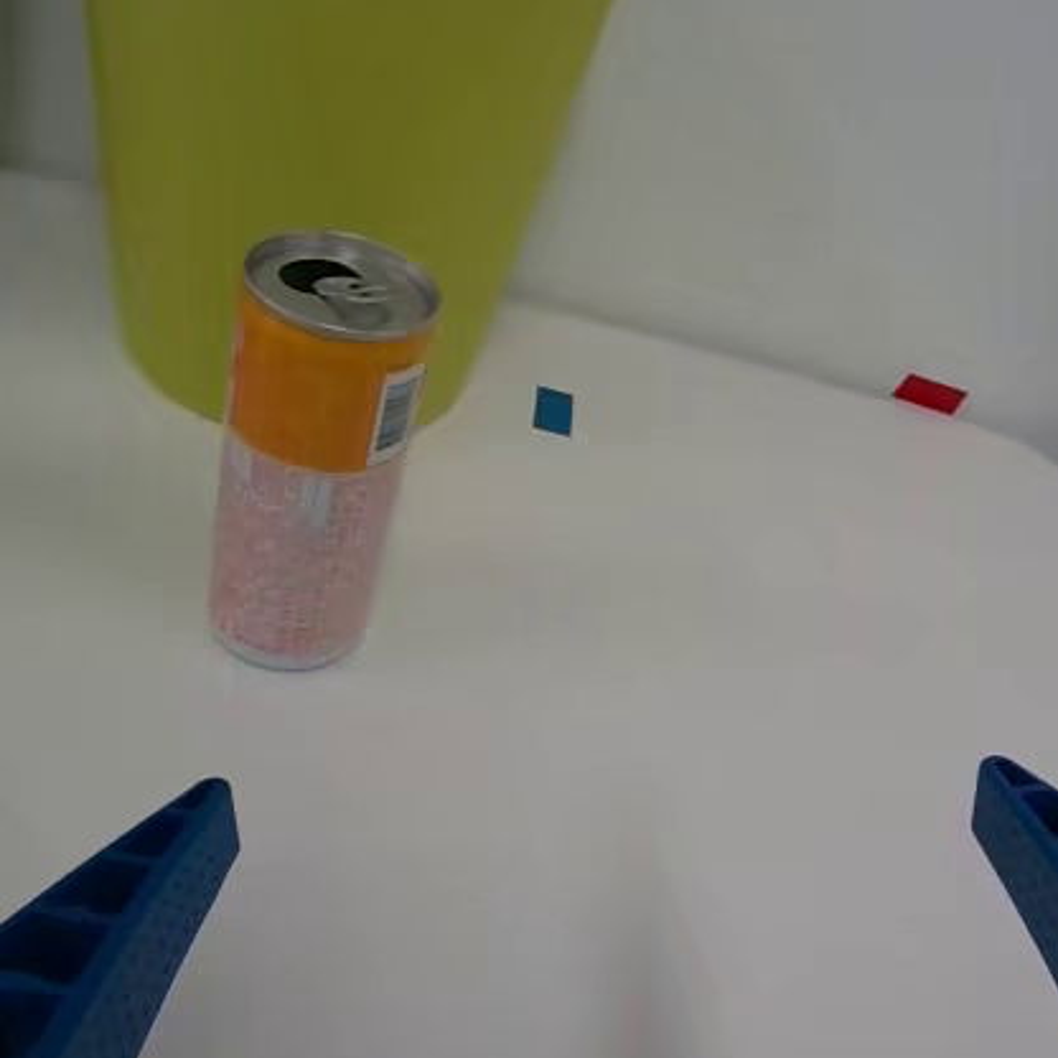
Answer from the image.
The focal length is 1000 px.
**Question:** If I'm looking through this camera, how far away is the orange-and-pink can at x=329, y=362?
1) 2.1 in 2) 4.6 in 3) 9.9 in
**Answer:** 3

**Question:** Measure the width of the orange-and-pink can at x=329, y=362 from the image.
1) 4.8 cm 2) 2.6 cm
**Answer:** 1

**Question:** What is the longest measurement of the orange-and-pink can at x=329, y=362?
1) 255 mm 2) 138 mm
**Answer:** 2

